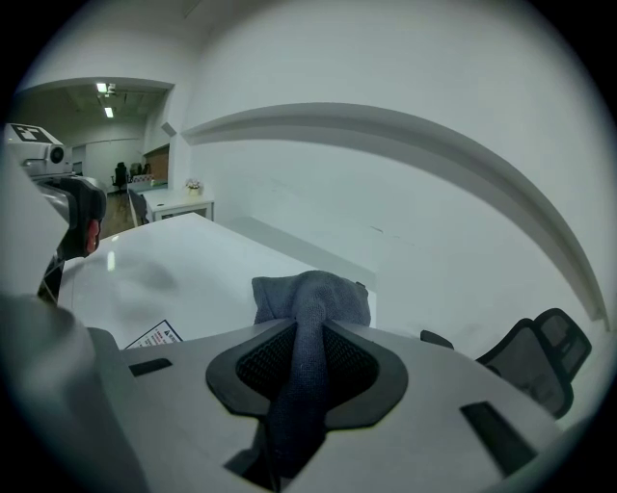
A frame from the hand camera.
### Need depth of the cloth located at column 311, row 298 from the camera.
11.5 cm or so.

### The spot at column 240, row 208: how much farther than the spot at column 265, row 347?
My estimate is 107.6 cm.

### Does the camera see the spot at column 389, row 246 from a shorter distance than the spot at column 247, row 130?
Yes.

